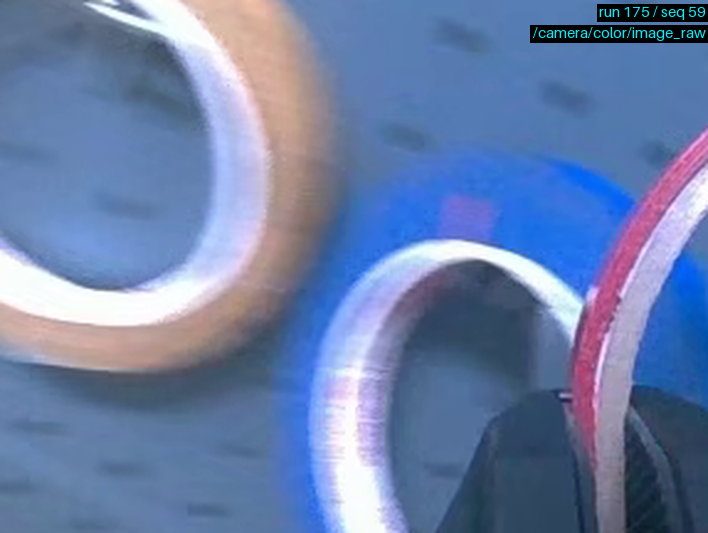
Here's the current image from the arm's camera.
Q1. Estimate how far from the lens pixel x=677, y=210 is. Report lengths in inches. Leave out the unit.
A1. 3.2

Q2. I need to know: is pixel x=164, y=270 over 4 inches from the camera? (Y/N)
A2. Y

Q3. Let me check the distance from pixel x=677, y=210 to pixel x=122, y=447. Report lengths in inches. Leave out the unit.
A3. 8.4

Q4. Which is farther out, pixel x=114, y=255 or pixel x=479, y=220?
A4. pixel x=114, y=255

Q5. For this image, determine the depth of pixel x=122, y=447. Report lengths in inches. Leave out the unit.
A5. 10.5

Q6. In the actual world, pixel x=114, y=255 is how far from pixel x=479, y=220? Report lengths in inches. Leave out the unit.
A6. 3.6

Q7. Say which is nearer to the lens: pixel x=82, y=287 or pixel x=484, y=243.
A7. pixel x=484, y=243

